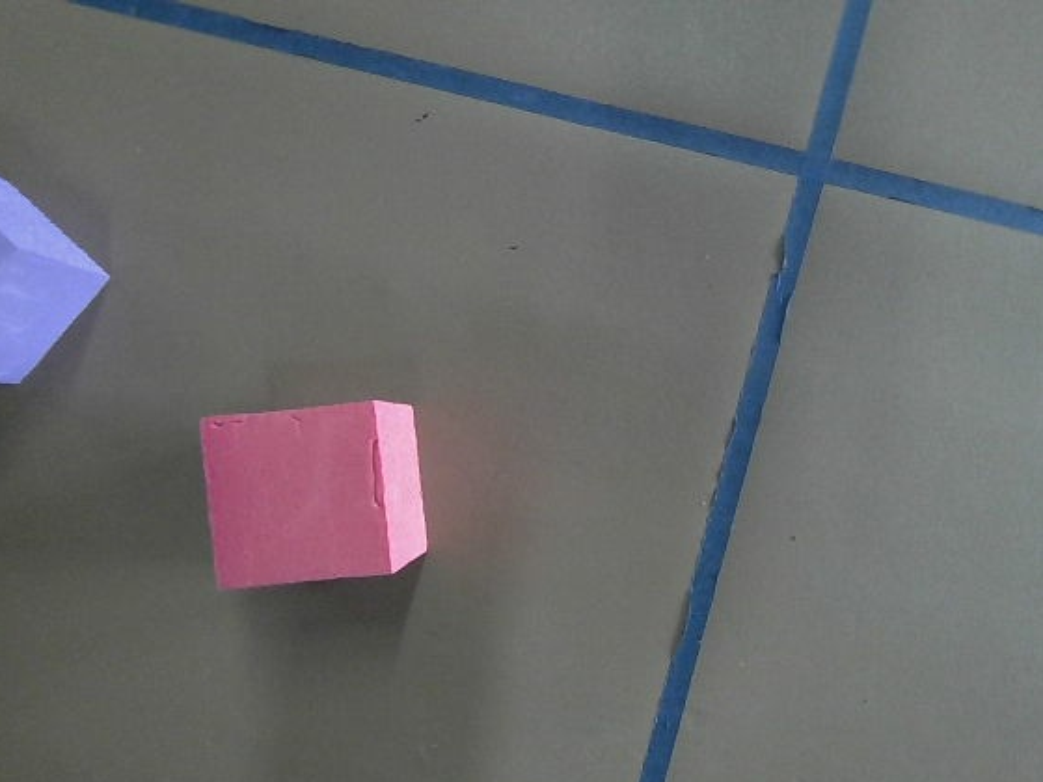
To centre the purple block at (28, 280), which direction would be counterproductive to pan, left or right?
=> Right
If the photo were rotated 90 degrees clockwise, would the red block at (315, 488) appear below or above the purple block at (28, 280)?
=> Below
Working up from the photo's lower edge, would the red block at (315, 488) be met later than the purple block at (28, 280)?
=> No
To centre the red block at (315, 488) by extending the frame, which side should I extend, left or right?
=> Left
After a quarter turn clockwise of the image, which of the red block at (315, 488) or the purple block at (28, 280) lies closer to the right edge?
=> The purple block
